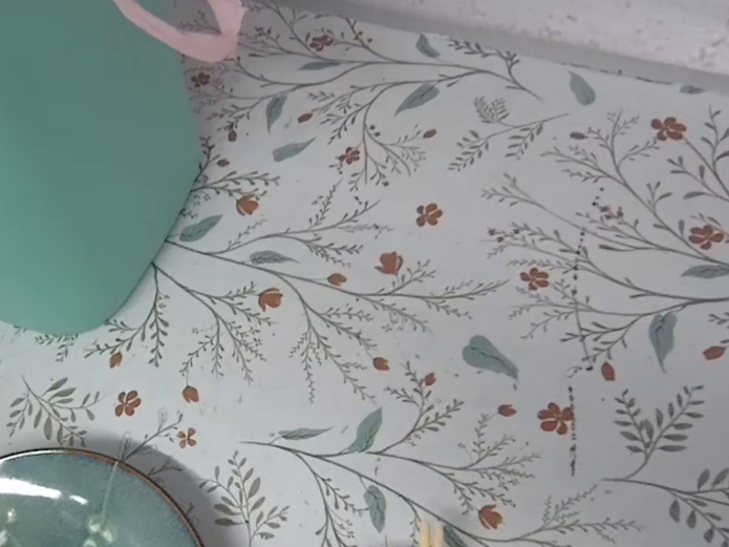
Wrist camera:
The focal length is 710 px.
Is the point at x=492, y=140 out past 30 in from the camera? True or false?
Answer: False
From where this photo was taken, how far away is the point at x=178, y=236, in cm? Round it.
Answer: Roughly 47 cm
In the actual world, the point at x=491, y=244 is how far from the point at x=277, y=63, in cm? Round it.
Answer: Roughly 22 cm
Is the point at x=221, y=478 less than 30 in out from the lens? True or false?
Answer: True
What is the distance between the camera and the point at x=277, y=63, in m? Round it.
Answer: Roughly 0.55 m
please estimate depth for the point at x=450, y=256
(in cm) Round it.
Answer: Roughly 44 cm
